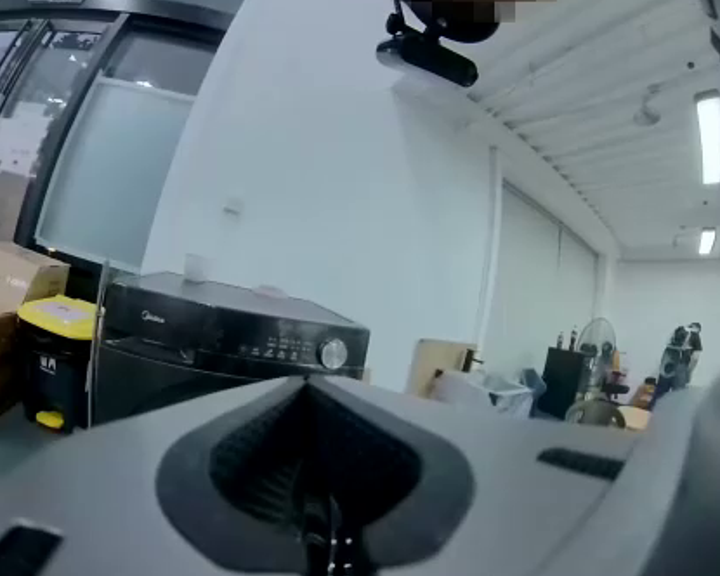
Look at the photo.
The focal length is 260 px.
From where this photo was taken, how far away is the point at x=540, y=323?
A. 2.87 m
B. 1.36 m
Answer: A. 2.87 m
Does the camera see the point at x=273, y=257 at a greater distance than the point at x=78, y=342?
A. No
B. Yes
Answer: B. Yes
Please tell me the depth of the point at x=285, y=143 as seen from the camera.
A. 1.81 m
B. 4.13 m
C. 1.20 m
D. 2.74 m
Answer: C. 1.20 m
